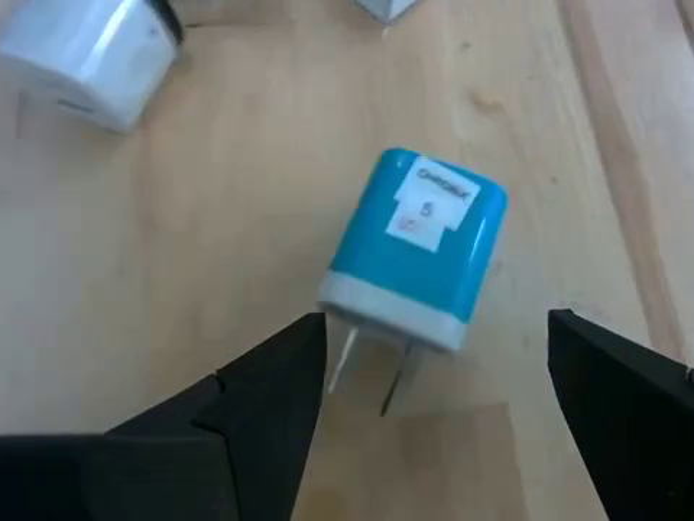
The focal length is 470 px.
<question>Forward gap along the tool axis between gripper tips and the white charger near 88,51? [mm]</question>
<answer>29 mm</answer>
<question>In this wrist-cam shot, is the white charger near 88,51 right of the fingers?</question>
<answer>no</answer>
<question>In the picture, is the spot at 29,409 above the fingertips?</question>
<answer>no</answer>
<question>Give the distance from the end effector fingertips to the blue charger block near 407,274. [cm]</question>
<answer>2.0 cm</answer>
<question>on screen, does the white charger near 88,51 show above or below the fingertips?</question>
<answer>above</answer>
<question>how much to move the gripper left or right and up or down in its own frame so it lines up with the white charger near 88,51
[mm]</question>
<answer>left: 87 mm and up: 63 mm</answer>
